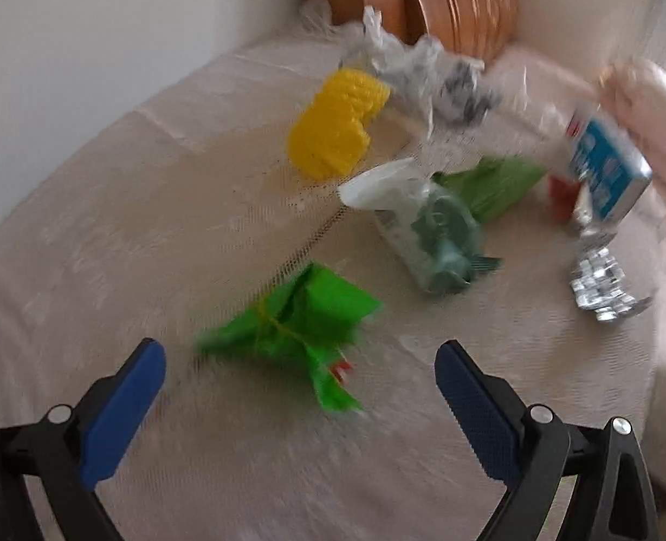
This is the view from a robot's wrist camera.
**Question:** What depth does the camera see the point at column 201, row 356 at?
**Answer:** The camera is 176 millimeters from the point at column 201, row 356.

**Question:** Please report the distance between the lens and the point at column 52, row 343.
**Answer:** About 169 millimeters.

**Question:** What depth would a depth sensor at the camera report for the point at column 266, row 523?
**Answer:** The depth is 132 millimeters.

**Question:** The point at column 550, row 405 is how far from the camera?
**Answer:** 165 millimeters or so.

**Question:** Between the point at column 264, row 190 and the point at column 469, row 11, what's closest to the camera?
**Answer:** The point at column 264, row 190 is nearer.

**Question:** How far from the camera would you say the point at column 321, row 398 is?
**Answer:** 134 millimeters or so.

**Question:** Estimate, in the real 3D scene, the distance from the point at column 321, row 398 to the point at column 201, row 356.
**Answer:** 81 millimeters

